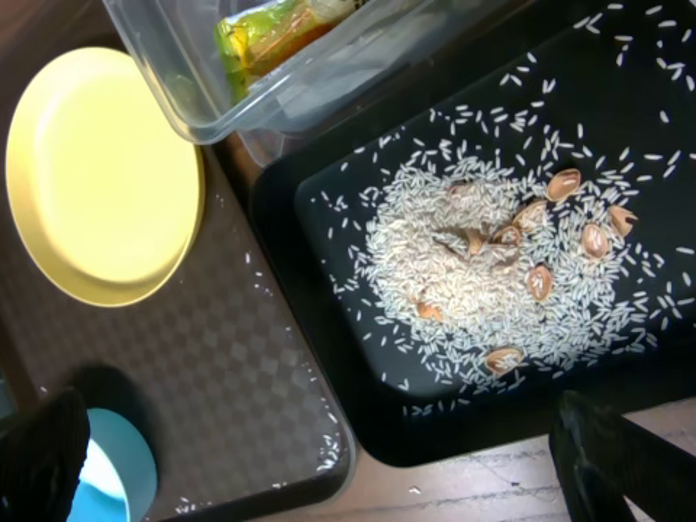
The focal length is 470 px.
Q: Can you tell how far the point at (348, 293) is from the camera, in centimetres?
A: It's about 29.9cm away.
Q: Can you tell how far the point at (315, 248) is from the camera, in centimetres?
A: It's about 30.2cm away.
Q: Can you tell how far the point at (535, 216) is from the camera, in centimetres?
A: It's about 25.6cm away.
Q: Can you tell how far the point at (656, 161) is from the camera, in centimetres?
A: It's about 23.7cm away.
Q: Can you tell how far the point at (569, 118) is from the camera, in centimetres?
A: It's about 24.6cm away.
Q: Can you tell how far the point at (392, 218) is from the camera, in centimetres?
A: It's about 28.2cm away.
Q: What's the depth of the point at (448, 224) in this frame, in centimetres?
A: Maybe 27.1cm.
